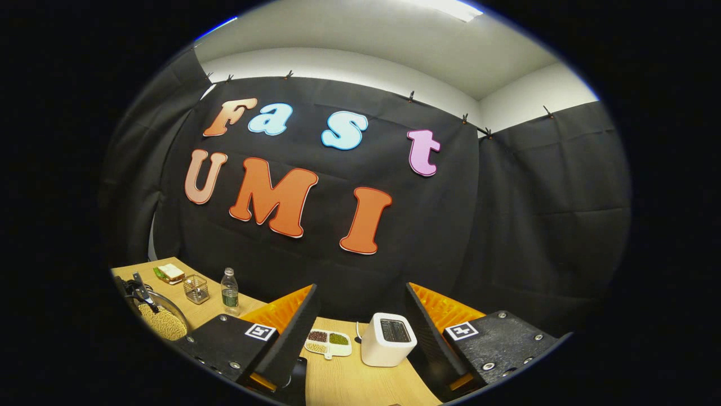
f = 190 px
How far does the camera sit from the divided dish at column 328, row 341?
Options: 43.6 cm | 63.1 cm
43.6 cm
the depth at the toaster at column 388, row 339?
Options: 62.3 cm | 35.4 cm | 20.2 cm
35.4 cm
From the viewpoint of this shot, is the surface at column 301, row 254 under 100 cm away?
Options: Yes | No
Yes
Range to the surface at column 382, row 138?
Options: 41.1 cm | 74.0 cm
74.0 cm
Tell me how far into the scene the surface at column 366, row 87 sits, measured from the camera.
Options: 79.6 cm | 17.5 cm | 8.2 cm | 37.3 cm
79.6 cm
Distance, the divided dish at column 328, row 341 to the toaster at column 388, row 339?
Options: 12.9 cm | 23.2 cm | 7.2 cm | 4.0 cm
23.2 cm
